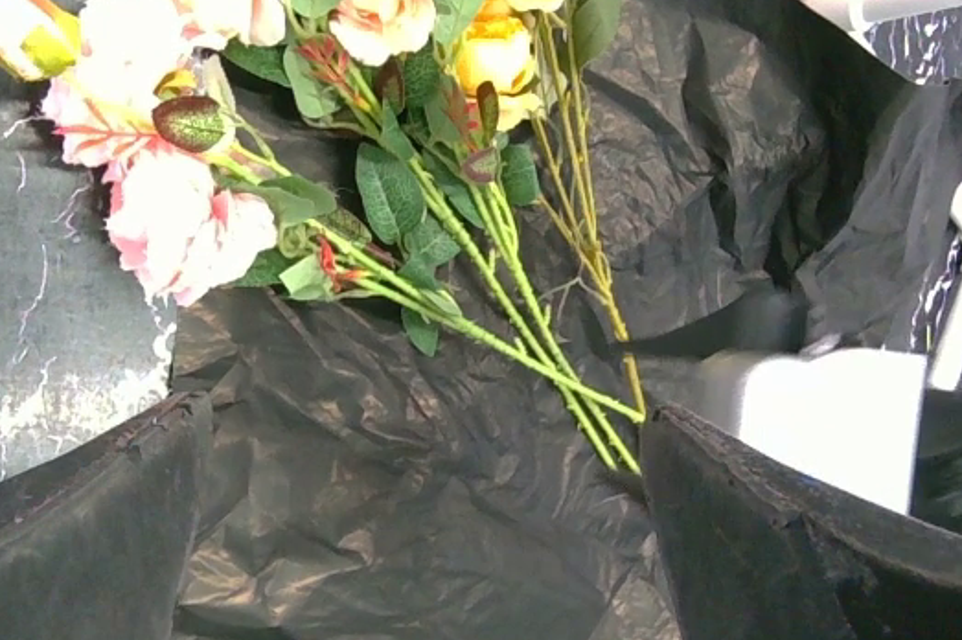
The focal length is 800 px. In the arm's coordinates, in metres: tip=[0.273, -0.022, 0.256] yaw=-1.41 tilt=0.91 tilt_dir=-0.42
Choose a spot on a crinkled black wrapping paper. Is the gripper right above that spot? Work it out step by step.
Crinkled black wrapping paper: pixel (423, 604)
Going straight down, the gripper lands at: (111, 289)
Gap right in the picture ≈ 0.163 m
Gap up in the picture ≈ -0.197 m
Picture right, in the arm's axes = (cos(yaw), sin(yaw)) = (cos(-1.41), sin(-1.41)) = (0.160, -0.987)
Picture up, in the arm's axes = (-sin(yaw), cos(yaw)) = (0.987, 0.160)
Move = gap right × picture right + gap up × picture up = 0.163 × (0.160, -0.987) + (-0.197) × (0.987, 0.160) = (-0.168, -0.192) m
Target = tip + move = (0.273, -0.022) + (-0.168, -0.192) = (0.105, -0.214) m
Length of the move = √((-0.168)² + (-0.192)²) = 0.255 m
Lined up (within 0.02 m)? 0.255 ≥ 0.02, so no
